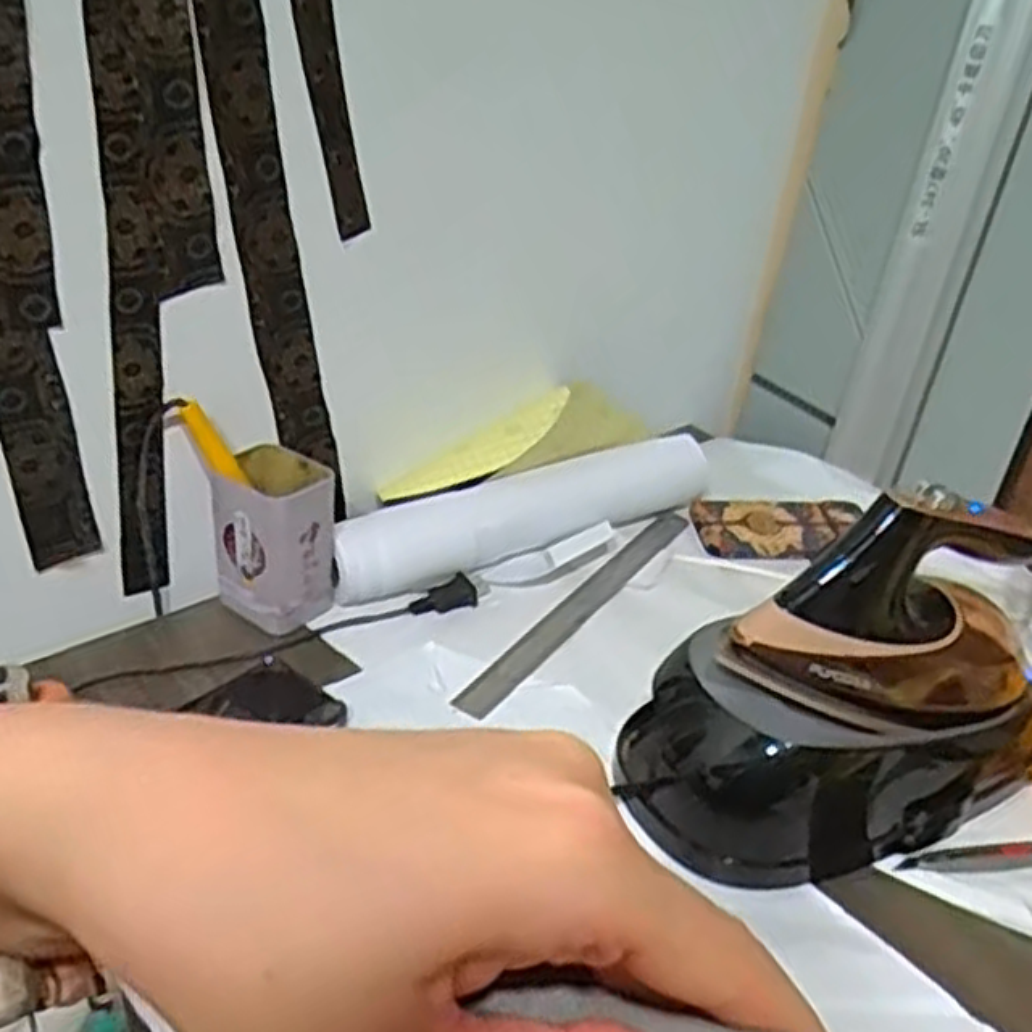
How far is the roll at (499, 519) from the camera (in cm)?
87.3
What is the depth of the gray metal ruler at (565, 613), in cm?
82.9
